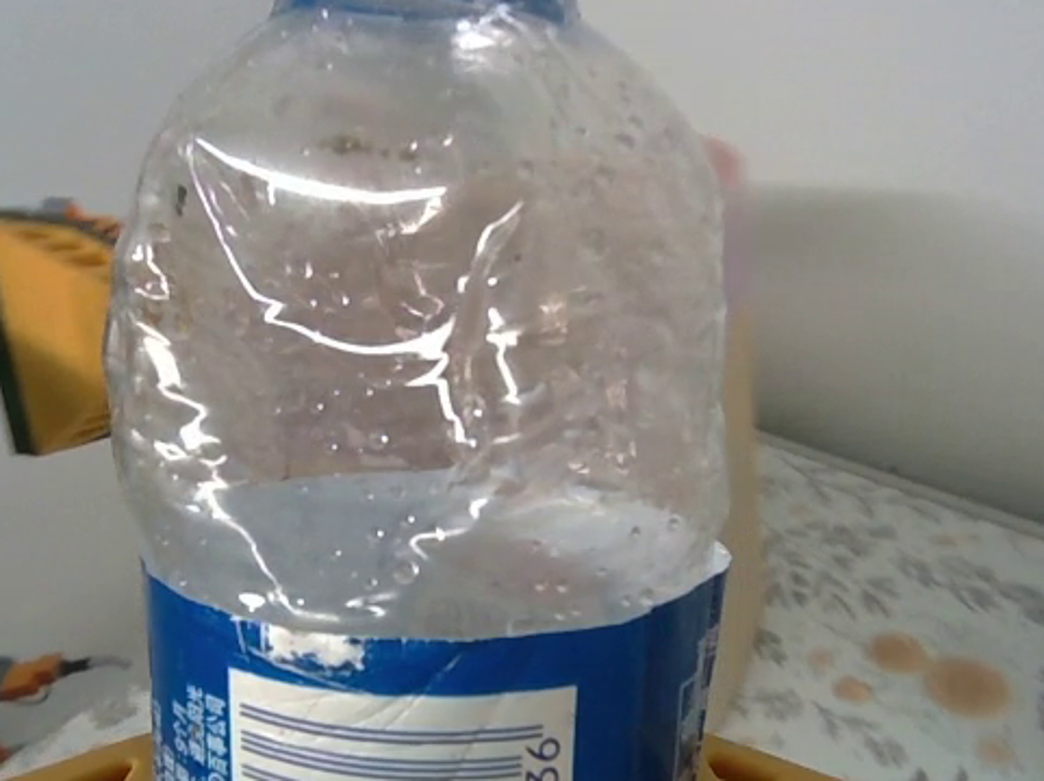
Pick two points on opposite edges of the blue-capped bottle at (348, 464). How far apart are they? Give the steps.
True size: about 4.5 cm
Edges: (118, 464), (723, 464)
Size in pixels = 723 - 118 = 605 px
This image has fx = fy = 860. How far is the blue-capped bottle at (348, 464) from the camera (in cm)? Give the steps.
Depth = focal length * true size / size in pixels = 860 * 4.5 / 605 = 6.4 cm
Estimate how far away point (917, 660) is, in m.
0.50
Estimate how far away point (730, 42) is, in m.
0.59
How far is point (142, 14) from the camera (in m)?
0.65
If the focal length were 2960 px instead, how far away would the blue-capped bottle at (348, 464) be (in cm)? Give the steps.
Depth = focal length * true size / size in pixels = 2960 * 4.5 / 605 = 22.0 cm
